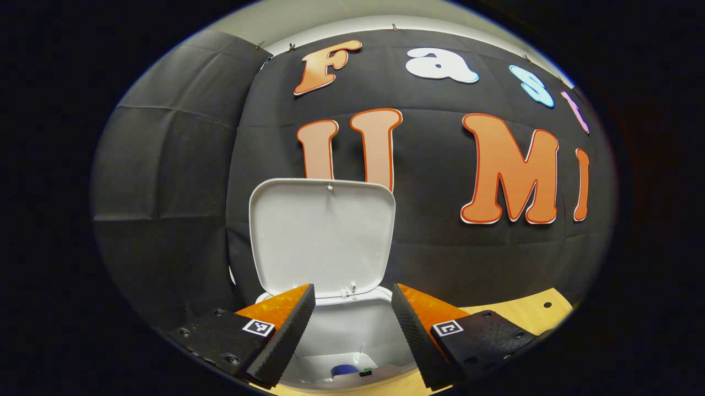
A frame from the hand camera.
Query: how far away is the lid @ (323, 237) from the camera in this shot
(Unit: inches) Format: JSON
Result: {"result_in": 9.0}
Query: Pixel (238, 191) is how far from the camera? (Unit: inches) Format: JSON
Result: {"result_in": 21.9}
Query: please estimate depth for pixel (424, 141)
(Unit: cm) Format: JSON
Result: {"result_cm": 38.5}
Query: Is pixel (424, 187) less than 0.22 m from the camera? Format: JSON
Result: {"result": false}
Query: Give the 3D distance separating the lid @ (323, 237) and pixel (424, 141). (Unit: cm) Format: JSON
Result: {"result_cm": 34.7}
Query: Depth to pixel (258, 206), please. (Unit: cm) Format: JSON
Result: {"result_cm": 18.9}
